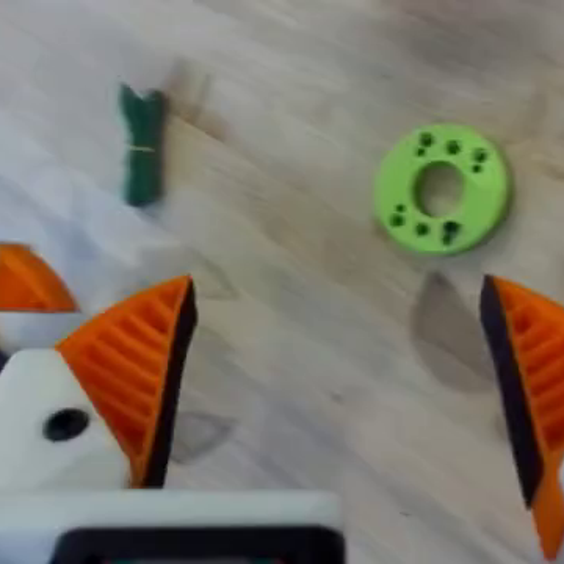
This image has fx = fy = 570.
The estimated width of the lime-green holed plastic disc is 9.0 cm.
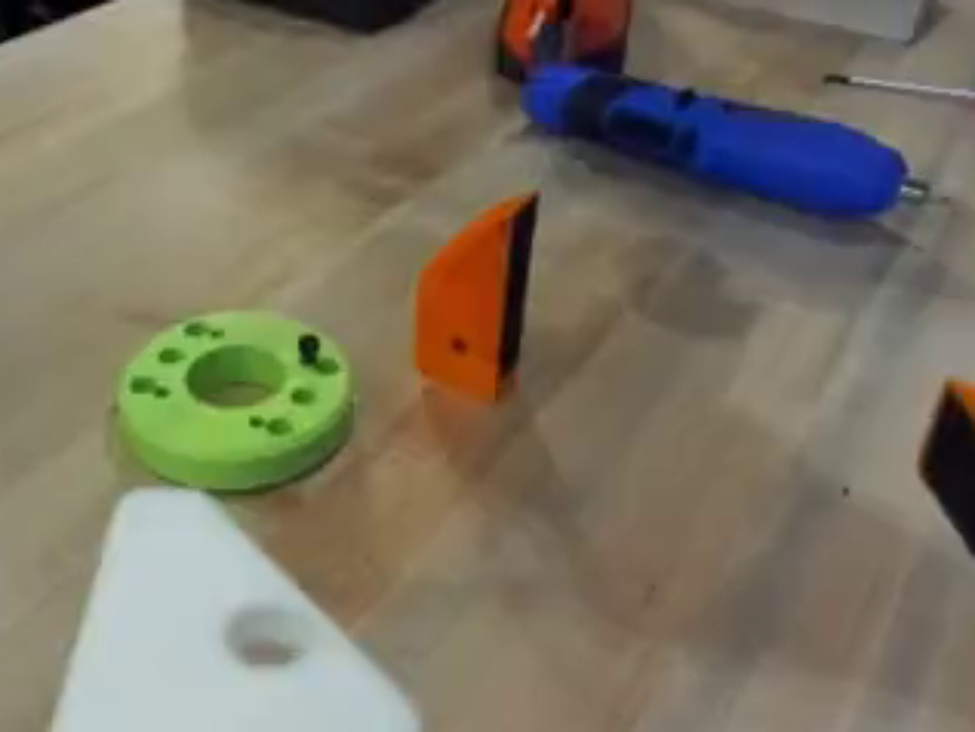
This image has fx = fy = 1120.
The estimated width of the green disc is 8.6 cm.
